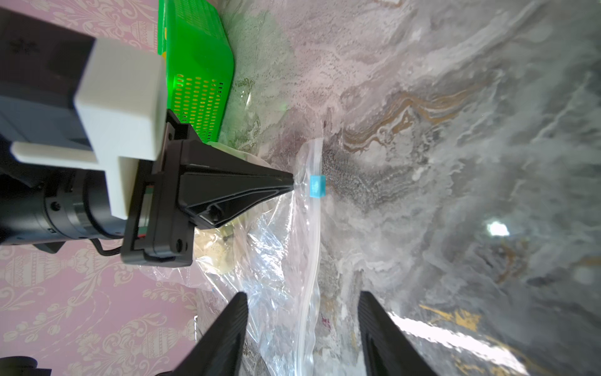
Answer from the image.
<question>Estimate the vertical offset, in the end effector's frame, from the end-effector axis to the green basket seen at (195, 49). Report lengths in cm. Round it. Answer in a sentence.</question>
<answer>The up/down offset of the green basket seen at (195, 49) from the tool axis, in the gripper's own frame, is 11 cm up.</answer>
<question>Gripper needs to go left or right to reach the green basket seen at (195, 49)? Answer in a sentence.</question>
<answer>From the hand's current position, the green basket is to the left.</answer>
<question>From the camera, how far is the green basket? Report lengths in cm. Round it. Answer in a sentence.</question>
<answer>From where the picture was taken, the green basket is about 30 cm away.</answer>
